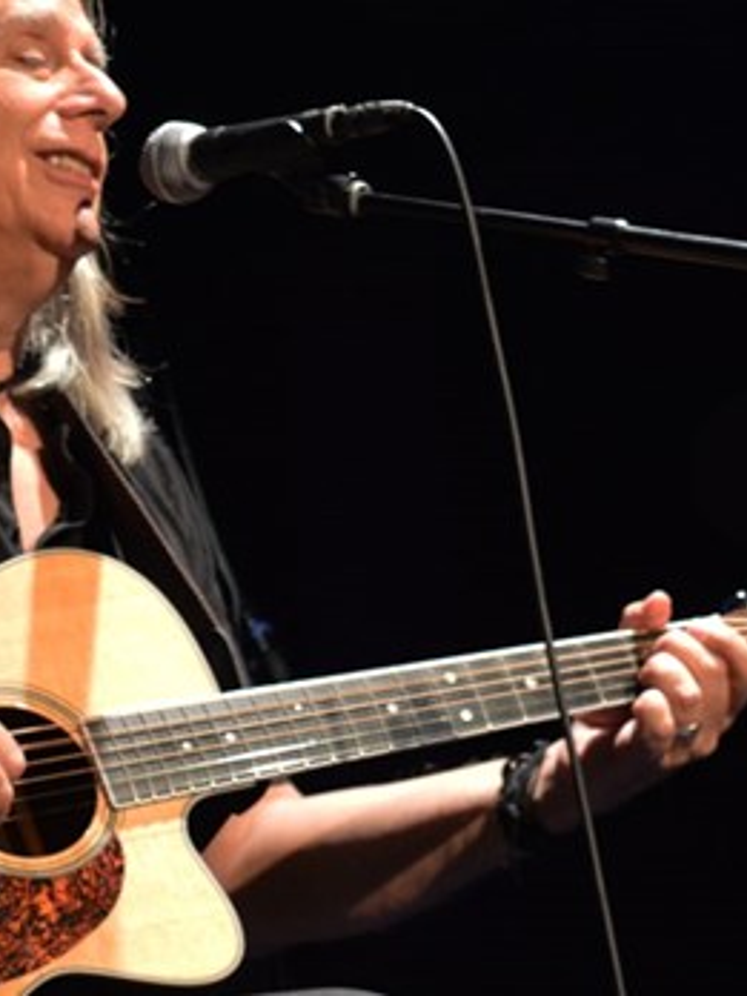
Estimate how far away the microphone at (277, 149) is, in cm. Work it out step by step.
Edges: (141, 147), (406, 119)
True size parallel to the image plane ≈ 31.5 cm
Size in the image = √((406 − 141)² + (147 − 119)²) = 266 px
Focal length ≈ 2010 px
Distance = focal length × true size / size in the image = 2010 × 31.5 / 266 = 238.0 cm
